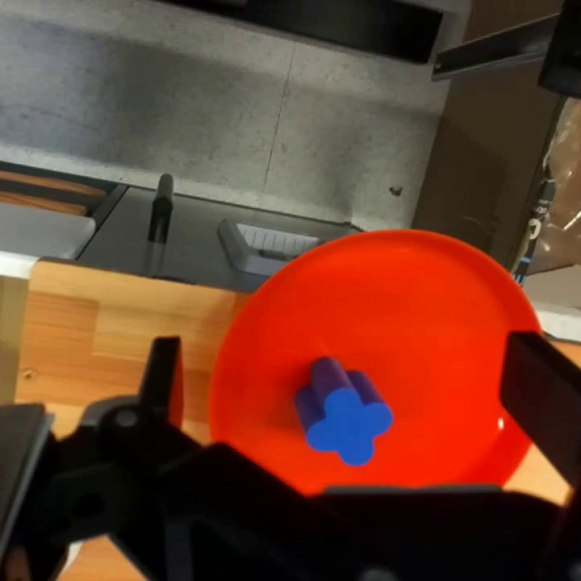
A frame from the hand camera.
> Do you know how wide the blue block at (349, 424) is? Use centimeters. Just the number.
5.0
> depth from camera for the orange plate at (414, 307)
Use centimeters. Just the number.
32.1
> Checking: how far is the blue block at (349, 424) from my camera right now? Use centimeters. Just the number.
29.0
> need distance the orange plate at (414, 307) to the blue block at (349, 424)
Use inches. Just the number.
3.0
